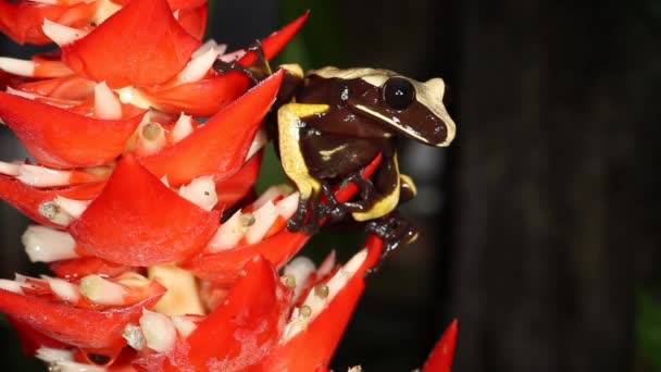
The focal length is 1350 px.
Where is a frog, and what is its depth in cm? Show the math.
Location: (352, 140)
Edge pixels: (339, 219), (372, 69)
Span in pixels = √((372 − 339)² + (219 − 69)²) = 154 px
Actual span ≈ 3.5 cm
Depth = focal length × actual span / span in pixels = 1350 × 3.5 / 154 = 30.7 cm
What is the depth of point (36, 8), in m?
0.31
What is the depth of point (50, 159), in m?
0.29
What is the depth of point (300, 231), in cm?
31.0
